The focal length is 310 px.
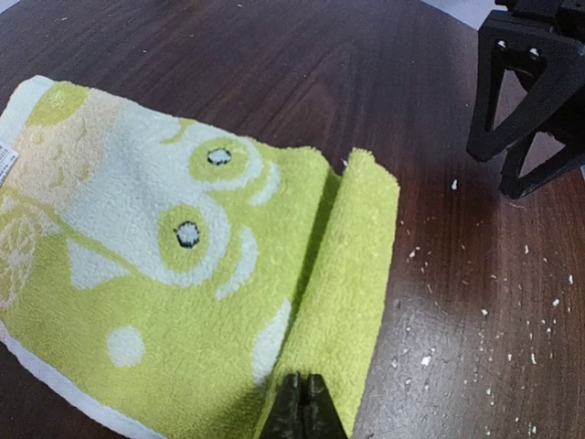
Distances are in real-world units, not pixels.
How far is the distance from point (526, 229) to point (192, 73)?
0.237m

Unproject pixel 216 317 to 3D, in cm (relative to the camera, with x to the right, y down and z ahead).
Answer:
(-2.7, 2.9, 9.4)

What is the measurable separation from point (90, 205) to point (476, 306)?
17.9cm

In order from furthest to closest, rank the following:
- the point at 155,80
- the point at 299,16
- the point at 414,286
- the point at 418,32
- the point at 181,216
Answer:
the point at 418,32, the point at 299,16, the point at 155,80, the point at 414,286, the point at 181,216

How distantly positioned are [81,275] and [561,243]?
0.924 ft

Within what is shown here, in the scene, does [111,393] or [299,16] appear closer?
[111,393]

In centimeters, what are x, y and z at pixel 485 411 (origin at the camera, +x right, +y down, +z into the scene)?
(8.7, 8.5, 10.9)

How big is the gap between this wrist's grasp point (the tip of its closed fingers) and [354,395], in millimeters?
18

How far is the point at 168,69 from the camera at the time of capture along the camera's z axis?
0.165m

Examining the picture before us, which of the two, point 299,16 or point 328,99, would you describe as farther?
point 299,16

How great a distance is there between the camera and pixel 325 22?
0.232m

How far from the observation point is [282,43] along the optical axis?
0.200m

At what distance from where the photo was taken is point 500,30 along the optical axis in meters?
0.116

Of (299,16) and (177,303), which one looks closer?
(177,303)

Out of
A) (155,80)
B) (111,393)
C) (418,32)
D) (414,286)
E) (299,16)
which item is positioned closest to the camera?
(111,393)

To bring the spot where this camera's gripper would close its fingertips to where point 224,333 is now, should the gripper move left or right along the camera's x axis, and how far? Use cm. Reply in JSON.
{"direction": "left", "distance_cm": 2.5}

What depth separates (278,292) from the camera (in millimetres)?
99

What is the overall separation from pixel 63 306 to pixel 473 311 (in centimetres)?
17.3

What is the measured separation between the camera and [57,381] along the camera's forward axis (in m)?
0.069

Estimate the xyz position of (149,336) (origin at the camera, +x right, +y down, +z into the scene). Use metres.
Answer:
(-0.049, 0.035, 0.088)

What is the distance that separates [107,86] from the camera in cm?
15.0

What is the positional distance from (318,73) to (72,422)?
0.230m

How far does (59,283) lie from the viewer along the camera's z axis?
8.4 centimetres

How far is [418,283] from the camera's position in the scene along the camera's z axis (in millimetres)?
132

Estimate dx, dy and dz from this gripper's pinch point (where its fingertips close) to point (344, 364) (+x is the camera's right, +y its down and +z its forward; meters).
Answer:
(0.013, -0.008, 0.002)

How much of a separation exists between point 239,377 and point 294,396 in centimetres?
2.1

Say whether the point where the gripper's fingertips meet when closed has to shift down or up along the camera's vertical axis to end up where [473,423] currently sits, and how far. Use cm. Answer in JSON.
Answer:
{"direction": "down", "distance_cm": 3.5}
